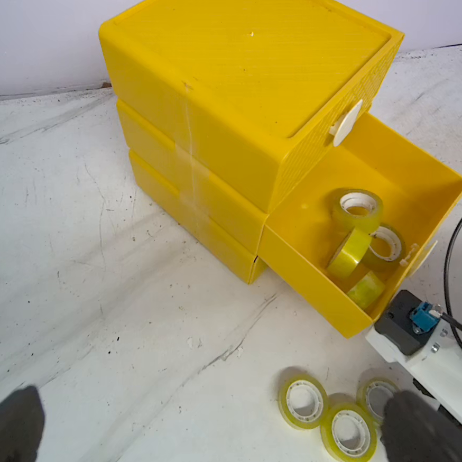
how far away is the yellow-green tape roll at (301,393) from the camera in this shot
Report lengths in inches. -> 14.6 inches
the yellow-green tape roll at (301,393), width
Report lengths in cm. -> 4.9 centimetres
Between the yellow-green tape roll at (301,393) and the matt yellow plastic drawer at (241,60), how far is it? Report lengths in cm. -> 31.1 centimetres
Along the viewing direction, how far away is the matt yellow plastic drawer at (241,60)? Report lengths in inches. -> 11.7 inches
